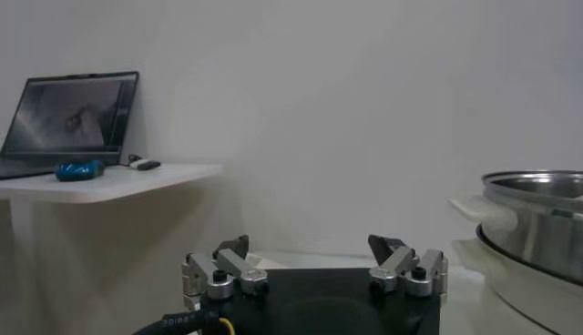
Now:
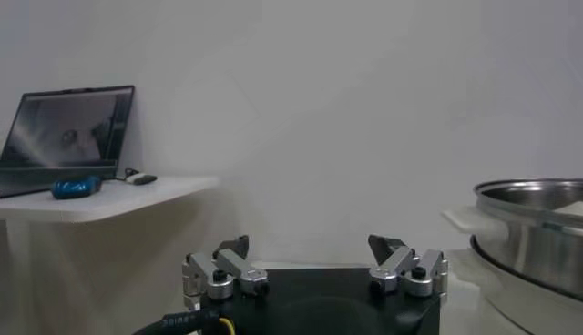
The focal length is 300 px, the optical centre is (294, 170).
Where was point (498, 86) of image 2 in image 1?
[508, 77]
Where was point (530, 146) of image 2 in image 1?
[539, 138]
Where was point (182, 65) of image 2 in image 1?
[187, 52]
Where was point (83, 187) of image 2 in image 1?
[86, 169]
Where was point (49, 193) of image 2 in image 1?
[53, 175]
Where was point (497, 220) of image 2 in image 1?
[506, 208]
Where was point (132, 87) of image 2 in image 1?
[136, 74]
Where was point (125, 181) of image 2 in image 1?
[128, 167]
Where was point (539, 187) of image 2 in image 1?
[549, 179]
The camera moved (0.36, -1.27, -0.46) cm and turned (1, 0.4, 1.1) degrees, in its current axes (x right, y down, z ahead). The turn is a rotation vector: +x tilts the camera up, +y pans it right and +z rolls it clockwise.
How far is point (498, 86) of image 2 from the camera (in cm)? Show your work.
Same point in image 1: (508, 77)
Lens distortion: small
Corrected for the turn = (508, 77) rotated by (-1, -0.4, -1.1) degrees = (502, 79)
Disparity in y = 79 - 86 = -7 px, too small to triangulate
Estimated depth ≈ 58.0 cm
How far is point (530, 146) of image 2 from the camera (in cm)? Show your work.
Same point in image 1: (539, 138)
Lens distortion: small
Corrected for the turn = (539, 138) rotated by (-1, -0.4, -1.1) degrees = (534, 139)
Disparity in y = 139 - 146 = -7 px, too small to triangulate
Estimated depth ≈ 57.9 cm
